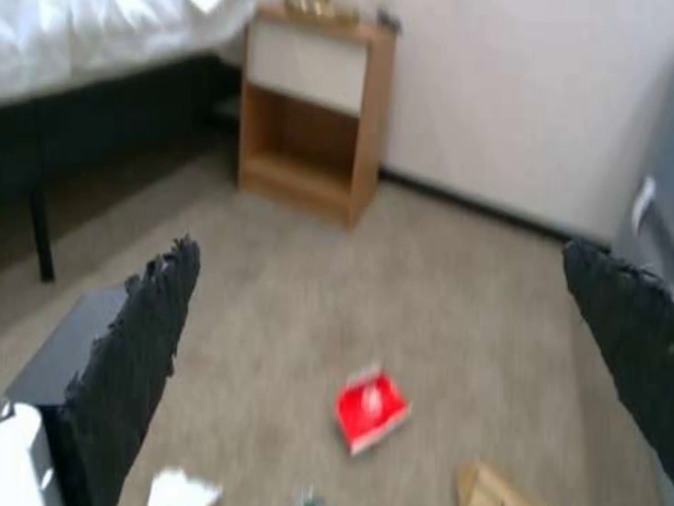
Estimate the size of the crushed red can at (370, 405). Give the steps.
Actual size ≈ 13.4 cm
Edges: (340, 427), (396, 387)
Apparent size = √((396 - 340)² + (427 - 387)²) = 69 px
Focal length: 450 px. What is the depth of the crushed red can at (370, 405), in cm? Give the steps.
Distance from the camera = focal length · actual size / apparent size = 450 · 13.4 / 69 = 87.4 cm
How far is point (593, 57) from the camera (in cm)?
136.3
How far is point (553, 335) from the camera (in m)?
1.179
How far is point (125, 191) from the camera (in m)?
1.326
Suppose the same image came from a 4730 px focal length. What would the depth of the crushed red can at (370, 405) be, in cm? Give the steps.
Distance from the camera = focal length · actual size / apparent size = 4730 · 13.4 / 69 = 918.6 cm
